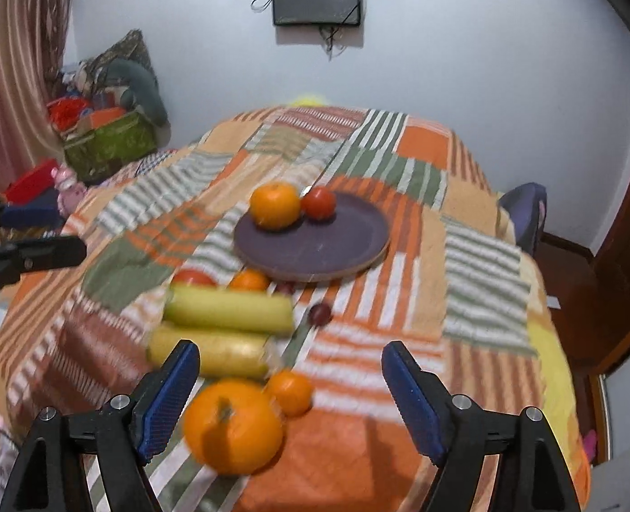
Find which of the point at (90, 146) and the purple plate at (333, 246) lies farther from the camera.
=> point at (90, 146)
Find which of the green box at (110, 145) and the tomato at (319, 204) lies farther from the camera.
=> green box
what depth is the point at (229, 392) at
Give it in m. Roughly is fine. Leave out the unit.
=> 0.15
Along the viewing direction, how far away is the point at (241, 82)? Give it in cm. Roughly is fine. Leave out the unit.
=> 121
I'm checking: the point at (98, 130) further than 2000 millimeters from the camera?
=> No.
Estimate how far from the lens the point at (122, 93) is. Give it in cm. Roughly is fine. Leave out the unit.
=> 108
